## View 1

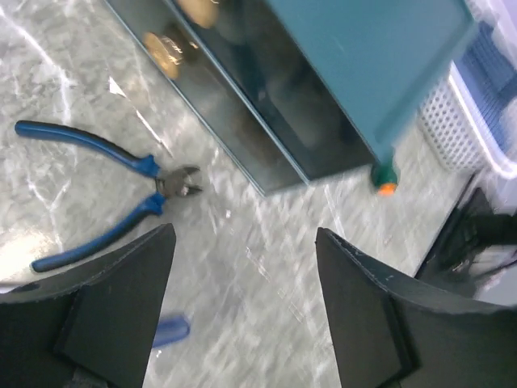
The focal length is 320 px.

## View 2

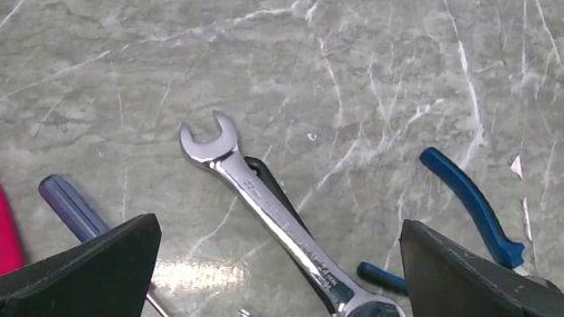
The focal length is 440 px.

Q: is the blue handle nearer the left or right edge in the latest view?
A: right
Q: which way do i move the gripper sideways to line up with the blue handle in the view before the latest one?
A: left
